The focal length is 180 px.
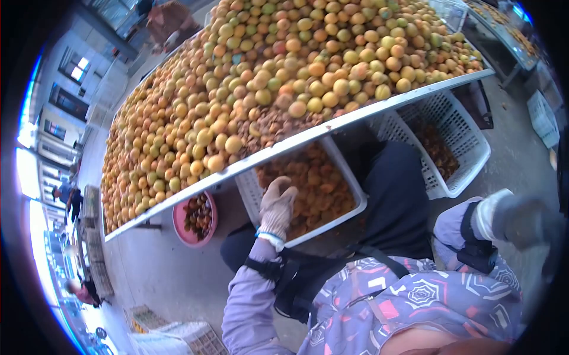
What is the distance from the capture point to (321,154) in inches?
30.08

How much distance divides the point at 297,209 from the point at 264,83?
17.62 inches

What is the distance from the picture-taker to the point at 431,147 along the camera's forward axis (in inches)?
27.87

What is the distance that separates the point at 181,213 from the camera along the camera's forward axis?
0.943 meters

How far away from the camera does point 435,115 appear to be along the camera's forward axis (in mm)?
665

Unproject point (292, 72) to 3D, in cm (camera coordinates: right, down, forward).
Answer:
(-0.8, -26.6, 43.7)

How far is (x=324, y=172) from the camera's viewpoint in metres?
0.684

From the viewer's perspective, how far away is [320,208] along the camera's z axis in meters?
0.627

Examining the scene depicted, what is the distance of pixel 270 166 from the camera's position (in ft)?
2.673

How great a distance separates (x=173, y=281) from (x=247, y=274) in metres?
1.278

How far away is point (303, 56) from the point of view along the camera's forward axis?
456 mm

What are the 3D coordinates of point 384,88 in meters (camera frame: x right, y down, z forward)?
(0.218, -0.204, 0.373)

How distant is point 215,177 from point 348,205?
48.4 centimetres

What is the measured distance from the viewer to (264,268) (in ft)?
0.954

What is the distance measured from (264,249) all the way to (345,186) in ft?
1.471

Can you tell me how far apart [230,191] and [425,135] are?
0.997 metres

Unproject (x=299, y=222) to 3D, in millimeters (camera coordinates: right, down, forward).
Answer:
(19, 191, 666)
